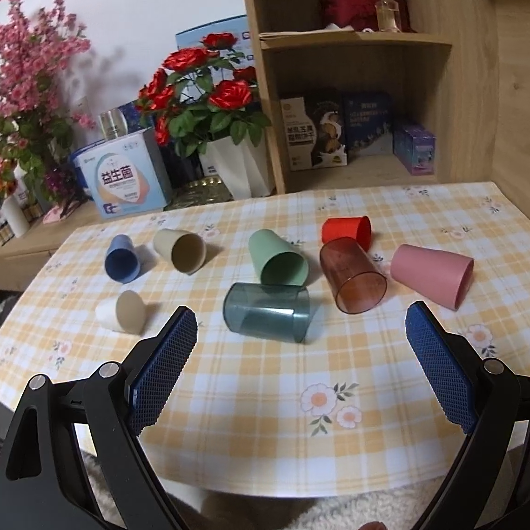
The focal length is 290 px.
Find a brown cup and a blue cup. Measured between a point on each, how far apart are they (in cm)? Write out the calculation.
Brown cup: pixel (358, 287), depth ≈ 35.8 cm
Blue cup: pixel (121, 262), depth ≈ 48.5 cm
Difference in the image plane ≈ 42.4 cm
Depth difference = 48.5 − 35.8 = 12.7 cm
Distance = √(difference in the image plane² + depth difference²) = √(42.4² + 12.7²) = 44.3 cm
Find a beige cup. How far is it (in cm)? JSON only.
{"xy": [123, 312], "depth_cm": 34.2}
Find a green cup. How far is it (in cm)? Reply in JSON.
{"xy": [286, 268], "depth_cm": 43.0}
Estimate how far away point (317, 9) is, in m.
0.658
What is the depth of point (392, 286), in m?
0.391
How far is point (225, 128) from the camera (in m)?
0.546
